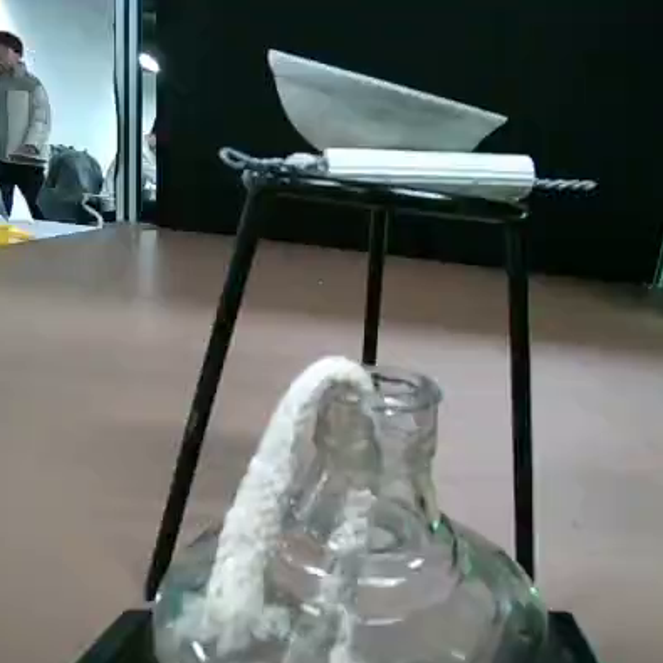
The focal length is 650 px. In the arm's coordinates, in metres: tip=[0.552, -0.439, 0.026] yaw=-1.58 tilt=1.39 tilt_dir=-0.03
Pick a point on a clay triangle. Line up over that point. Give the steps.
Clay triangle: pixel (437, 170)
Where the gripper would land: (352, 619)
Offset right in the picture ≈ 0.010 m
Offset up in the picture ≈ 0.036 m
Picture right, in the arm's axes = (cos(yaw), sin(yaw)) = (cos(-1.58), sin(-1.58)) = (-0.009, -1.000)
Picture up, in the arm's axes = (-sin(yaw), cos(yaw)) = (1.000, -0.009)
Move = offset right × picture right + offset up × picture up = 0.010 × (-0.009, -1.000) + 0.036 × (1.000, -0.009) = (0.036, -0.010) m
Goal = tip + move = (0.552, -0.439) + (0.036, -0.010) = (0.588, -0.449) m
Length of the move = √(0.036² + (-0.010)²) = 0.037 m
Lined up already (within 0.02 m)? 0.037 ≥ 0.02, so no
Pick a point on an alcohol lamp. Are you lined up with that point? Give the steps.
Alcohol lamp: pixel (349, 642)
Where the gripper would land: (352, 619)
Offset right in the picture ≈ 0.000 m
Offset up in the picture ≈ -0.037 m
Picture right, in the arm's axes = (cos(yaw), sin(yaw)) = (cos(-1.58), sin(-1.58)) = (-0.009, -1.000)
Picture up, in the arm's axes = (-sin(yaw), cos(yaw)) = (1.000, -0.009)
Move = offset right × picture right + offset up × picture up = 0.000 × (-0.009, -1.000) + (-0.037) × (1.000, -0.009) = (-0.037, 0.000) m
Goal = tip + move = (0.552, -0.439) + (-0.037, 0.000) = (0.515, -0.439) m
Length of the move = √((-0.037)² + 0.000²) = 0.037 m
Lined up (within 0.02 m)? 0.037 ≥ 0.02, so no
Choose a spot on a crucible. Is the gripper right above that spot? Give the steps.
Crucible: pixel (375, 109)
Where the gripper would land: (352, 619)
Offset right in the picture ≈ -0.007 m (as if seen from straight overhead; perspective puts the point's pixel right of the landing spot)
Offset up in the picture ≈ 0.044 m
Picture right, in the arm's axes = (cos(yaw), sin(yaw)) = (cos(-1.58), sin(-1.58)) = (-0.009, -1.000)
Picture up, in the arm's axes = (-sin(yaw), cos(yaw)) = (1.000, -0.009)
Move = offset right × picture right + offset up × picture up = -0.007 × (-0.009, -1.000) + 0.044 × (1.000, -0.009) = (0.044, 0.007) m
Goal = tip + move = (0.552, -0.439) + (0.044, 0.007) = (0.596, -0.432) m
Length of the move = √(0.044² + 0.007²) = 0.045 m
Lined up (within 0.02 m)? 0.045 ≥ 0.02, so no
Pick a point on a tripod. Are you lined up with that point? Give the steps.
Tripod: pixel (522, 401)
Where the gripper would land: (352, 619)
Offset right in the picture ≈ 0.043 m
Offset up in the picture ≈ 0.048 m
Picture right, in the arm's axes = (cos(yaw), sin(yaw)) = (cos(-1.58), sin(-1.58)) = (-0.009, -1.000)
Picture up, in the arm's axes = (-sin(yaw), cos(yaw)) = (1.000, -0.009)
Move = offset right × picture right + offset up × picture up = 0.043 × (-0.009, -1.000) + 0.048 × (1.000, -0.009) = (0.048, -0.043) m
Goal = tip + move = (0.552, -0.439) + (0.048, -0.043) = (0.600, -0.482) m
Length of the move = √(0.048² + (-0.043)²) = 0.064 m
Lined up (within 0.02 m)? 0.064 ≥ 0.02, so no
